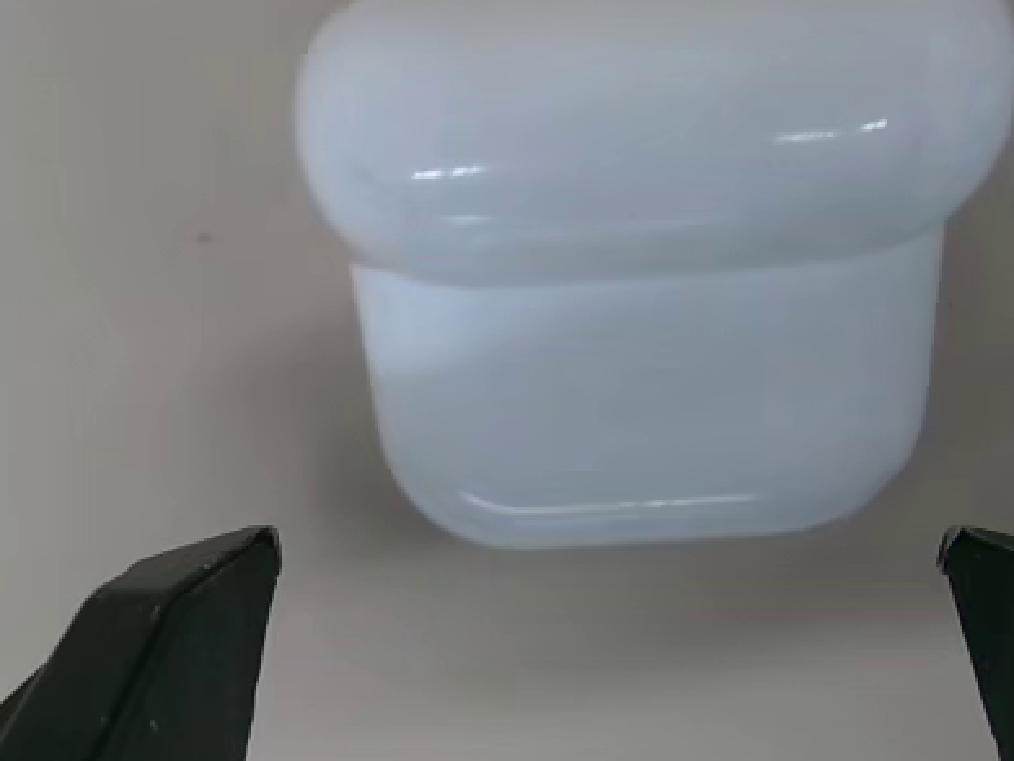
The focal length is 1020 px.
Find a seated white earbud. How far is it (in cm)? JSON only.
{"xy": [637, 200], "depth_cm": 7.7}
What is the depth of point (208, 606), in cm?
8.1
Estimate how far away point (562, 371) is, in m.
0.081
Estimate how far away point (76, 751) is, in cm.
6.2
